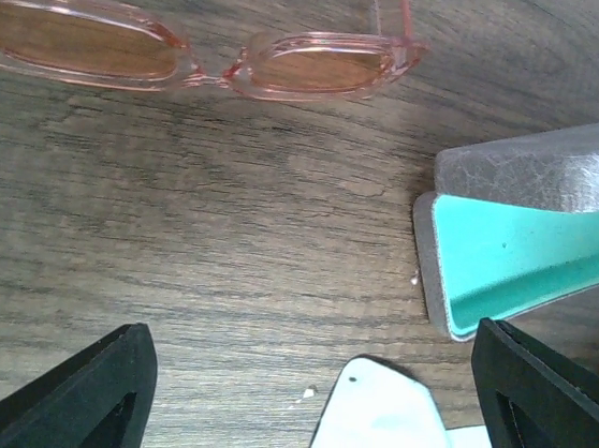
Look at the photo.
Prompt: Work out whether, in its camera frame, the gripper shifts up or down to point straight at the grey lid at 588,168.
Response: Up

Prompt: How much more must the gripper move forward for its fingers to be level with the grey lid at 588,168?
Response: 3.7cm

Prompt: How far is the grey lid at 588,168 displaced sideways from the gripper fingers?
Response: Right 7.7cm

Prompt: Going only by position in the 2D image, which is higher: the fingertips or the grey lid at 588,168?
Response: The grey lid at 588,168

